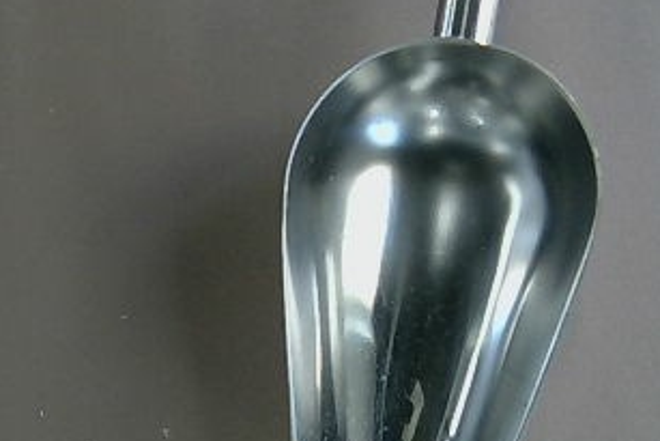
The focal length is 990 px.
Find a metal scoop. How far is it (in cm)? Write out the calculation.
Pixel: (441, 168)
Edges: (291, 158), (594, 158)
Size in pixels = 594 - 291 = 303 px
Actual size ~ 9.1 cm
Depth = focal length * actual size / size in pixels = 990 * 9.1 / 303 = 29.7 cm
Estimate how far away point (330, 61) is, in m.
0.347
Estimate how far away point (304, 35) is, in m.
0.348
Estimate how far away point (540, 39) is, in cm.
34.6
